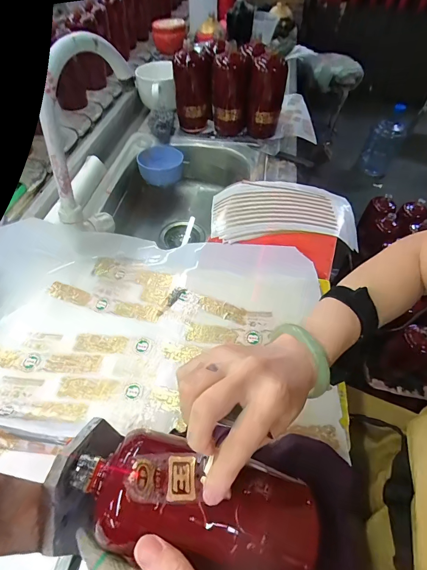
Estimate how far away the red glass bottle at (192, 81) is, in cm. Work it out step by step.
Edge pixels: (189, 40), (190, 133)
Real size ≈ 23.0 cm
Size in pixels = √((190 − 189)² + (133 − 40)²) = 93 px
Focal length ≈ 310 px
Depth = focal length × real size / size in pixels = 310 × 23.0 / 93 = 76.7 cm
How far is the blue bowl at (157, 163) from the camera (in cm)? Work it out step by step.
Edge pixels: (137, 163), (183, 163)
Real size ≈ 11.4 cm
Size in pixels = 183 − 137 = 46 px
Depth = focal length × real size / size in pixels = 310 × 11.4 / 46 = 76.8 cm
